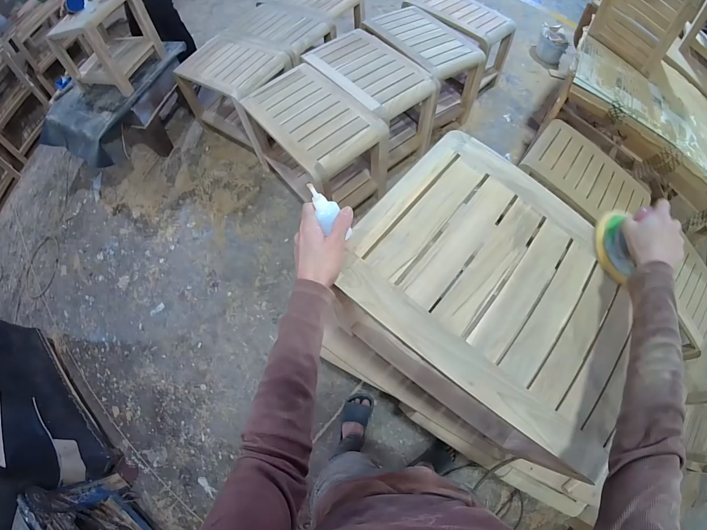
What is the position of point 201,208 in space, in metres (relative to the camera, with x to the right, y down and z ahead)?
(-0.715, -0.255, 1.514)

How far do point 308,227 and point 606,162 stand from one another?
1.16m

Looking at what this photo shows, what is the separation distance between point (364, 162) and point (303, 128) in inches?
14.72

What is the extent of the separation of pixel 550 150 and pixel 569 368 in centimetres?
90.9

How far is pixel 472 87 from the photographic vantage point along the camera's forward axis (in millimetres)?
1373

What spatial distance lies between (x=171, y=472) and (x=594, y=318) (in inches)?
62.24

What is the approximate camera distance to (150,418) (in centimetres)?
123.3

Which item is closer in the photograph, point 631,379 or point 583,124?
point 631,379

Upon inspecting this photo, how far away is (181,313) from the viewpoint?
1.37 metres

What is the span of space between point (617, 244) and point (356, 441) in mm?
1009

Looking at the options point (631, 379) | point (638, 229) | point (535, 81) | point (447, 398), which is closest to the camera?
point (631, 379)

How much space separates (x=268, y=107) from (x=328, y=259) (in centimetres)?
92.9

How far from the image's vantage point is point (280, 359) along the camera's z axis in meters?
0.35

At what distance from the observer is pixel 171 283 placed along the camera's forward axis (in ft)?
4.60

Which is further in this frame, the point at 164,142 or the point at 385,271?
the point at 164,142

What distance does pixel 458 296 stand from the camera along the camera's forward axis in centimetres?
40.5

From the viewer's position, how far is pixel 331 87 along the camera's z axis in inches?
44.16

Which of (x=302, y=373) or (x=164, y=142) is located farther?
(x=164, y=142)

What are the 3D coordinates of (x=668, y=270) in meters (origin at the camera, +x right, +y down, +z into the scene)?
(0.357, 0.013, 0.276)

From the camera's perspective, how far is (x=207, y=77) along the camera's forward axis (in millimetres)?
1199

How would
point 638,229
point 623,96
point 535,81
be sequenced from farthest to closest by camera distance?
point 535,81, point 623,96, point 638,229

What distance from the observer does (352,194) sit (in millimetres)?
1378

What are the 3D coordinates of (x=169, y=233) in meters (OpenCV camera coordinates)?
(-0.866, -0.139, 1.478)
